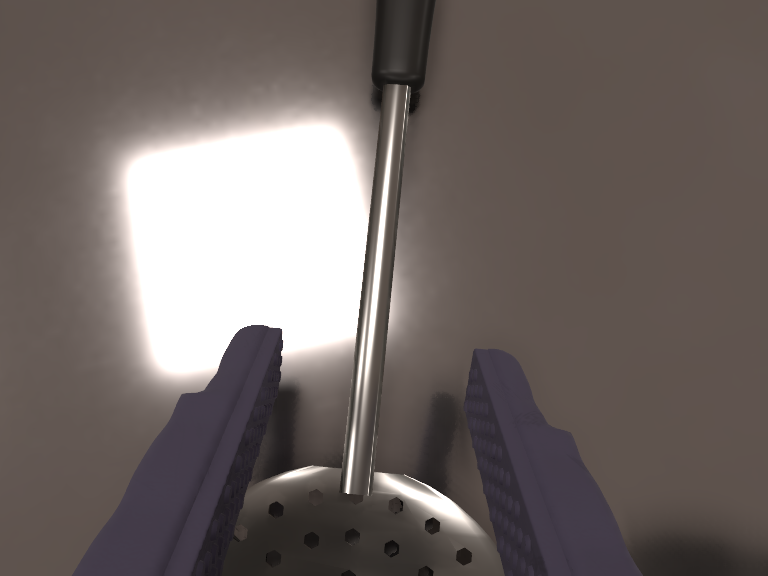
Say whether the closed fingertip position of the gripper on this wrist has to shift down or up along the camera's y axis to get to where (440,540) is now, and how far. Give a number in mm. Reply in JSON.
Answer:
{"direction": "down", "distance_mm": 50}

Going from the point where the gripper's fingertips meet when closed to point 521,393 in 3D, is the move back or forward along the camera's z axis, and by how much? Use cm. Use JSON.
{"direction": "back", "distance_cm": 2.4}

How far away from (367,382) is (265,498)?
0.043 metres

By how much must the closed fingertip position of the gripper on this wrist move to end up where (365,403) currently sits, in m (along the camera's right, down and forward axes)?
(-0.003, 0.013, 0.023)

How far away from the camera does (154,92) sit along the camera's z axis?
223mm

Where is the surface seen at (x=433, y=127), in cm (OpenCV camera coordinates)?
(1.7, -5.4, 22.6)

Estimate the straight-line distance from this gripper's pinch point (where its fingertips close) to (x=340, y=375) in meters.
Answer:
0.037

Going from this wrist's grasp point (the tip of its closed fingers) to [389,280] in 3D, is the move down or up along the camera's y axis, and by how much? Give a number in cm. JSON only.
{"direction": "up", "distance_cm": 2.2}

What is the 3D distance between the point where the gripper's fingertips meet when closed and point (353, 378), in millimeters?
27

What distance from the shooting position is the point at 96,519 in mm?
187

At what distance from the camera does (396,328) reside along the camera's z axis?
207 millimetres

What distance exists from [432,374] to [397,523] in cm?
4.4

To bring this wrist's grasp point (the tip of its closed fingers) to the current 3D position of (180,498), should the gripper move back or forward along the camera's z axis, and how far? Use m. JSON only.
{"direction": "back", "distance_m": 0.070}

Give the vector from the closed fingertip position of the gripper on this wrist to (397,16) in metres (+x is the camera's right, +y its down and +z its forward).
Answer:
(0.007, -0.110, 0.053)

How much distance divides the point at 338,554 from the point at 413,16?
169 mm

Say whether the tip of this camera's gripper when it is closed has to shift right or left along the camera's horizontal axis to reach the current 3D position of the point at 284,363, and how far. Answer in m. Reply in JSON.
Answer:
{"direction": "left", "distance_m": 0.028}

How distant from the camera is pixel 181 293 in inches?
8.08

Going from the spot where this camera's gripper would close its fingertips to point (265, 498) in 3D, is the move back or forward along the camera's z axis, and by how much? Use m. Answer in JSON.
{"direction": "forward", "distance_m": 0.020}

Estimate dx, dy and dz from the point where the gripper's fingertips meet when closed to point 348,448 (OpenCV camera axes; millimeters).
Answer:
(-8, 25, 20)

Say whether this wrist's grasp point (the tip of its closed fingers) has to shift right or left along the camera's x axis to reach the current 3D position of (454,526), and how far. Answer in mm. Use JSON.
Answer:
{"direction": "right", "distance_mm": 22}
